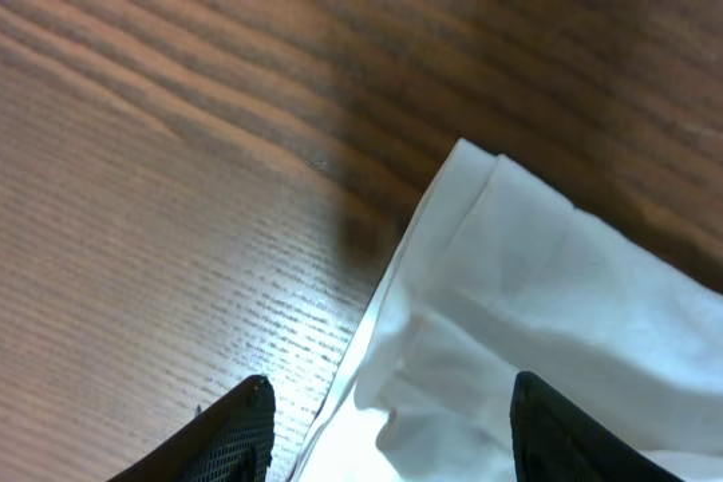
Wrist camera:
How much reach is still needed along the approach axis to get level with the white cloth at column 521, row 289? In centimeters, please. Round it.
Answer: 5cm
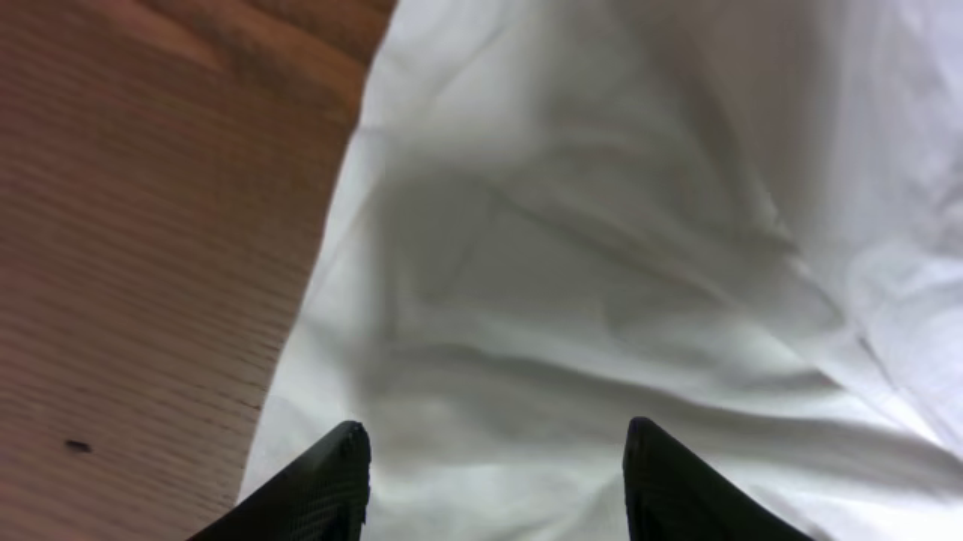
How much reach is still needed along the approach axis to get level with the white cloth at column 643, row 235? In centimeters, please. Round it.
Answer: 4cm
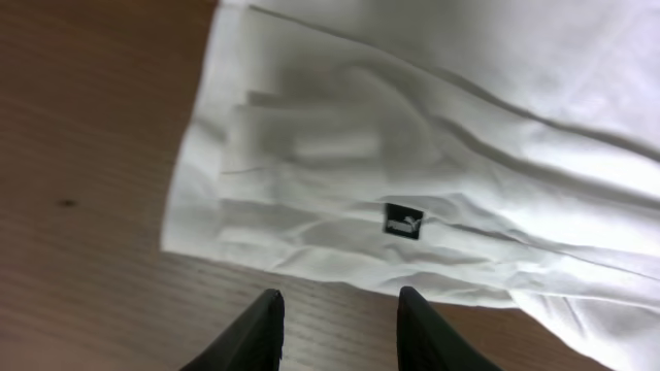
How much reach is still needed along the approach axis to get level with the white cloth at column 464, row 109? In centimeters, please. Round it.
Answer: 8cm
